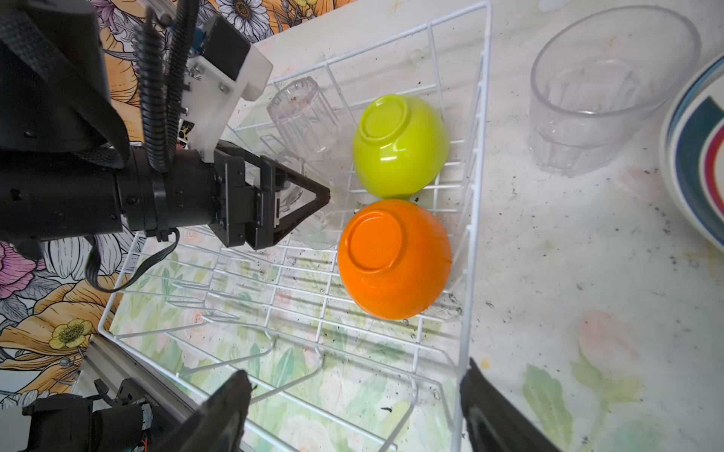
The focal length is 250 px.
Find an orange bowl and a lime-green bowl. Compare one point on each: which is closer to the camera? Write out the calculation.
Orange bowl: pixel (396, 256), depth ~ 20.8 cm
Lime-green bowl: pixel (401, 145), depth ~ 24.3 cm
Depths: 20.8 < 24.3
Closer to the camera: orange bowl
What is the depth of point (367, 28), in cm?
44.4
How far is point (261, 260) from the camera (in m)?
0.394
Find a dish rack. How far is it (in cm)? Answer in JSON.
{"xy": [272, 295], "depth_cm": 35.9}
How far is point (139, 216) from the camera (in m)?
0.169
